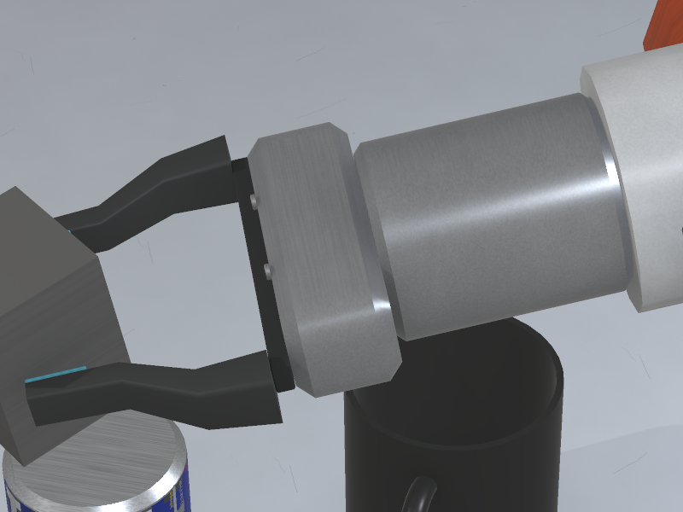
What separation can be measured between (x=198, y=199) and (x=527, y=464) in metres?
0.270

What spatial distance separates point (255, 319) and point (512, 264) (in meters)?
0.503

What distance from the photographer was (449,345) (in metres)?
1.152

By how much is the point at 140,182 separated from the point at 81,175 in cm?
53.3

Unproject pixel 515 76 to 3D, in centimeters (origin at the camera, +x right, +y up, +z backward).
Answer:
(9.5, 9.8, -146.0)

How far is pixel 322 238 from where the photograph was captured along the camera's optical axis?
32.11 inches

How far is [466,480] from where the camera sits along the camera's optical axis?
1.081 meters

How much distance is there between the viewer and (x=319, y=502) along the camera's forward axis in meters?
1.202

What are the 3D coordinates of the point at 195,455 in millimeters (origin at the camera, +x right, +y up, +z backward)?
(-67, -92, -1228)

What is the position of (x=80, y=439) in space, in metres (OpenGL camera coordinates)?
(-0.105, -0.074, -1.075)

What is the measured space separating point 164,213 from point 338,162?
67 millimetres

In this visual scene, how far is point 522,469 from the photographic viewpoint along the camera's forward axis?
109.0 centimetres

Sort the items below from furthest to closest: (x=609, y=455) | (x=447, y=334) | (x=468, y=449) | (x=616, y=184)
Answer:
(x=609, y=455)
(x=447, y=334)
(x=468, y=449)
(x=616, y=184)

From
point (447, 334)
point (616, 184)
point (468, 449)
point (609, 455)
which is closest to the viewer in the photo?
point (616, 184)

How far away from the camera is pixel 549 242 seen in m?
0.807

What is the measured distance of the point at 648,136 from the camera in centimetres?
80.1

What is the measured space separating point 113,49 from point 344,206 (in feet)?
2.231

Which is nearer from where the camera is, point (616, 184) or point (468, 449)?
point (616, 184)

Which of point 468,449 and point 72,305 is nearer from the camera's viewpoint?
point 72,305

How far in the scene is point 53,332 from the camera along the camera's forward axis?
81.3 centimetres

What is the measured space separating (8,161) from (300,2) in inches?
8.39

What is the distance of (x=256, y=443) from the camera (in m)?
1.233

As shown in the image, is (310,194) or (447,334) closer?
(310,194)
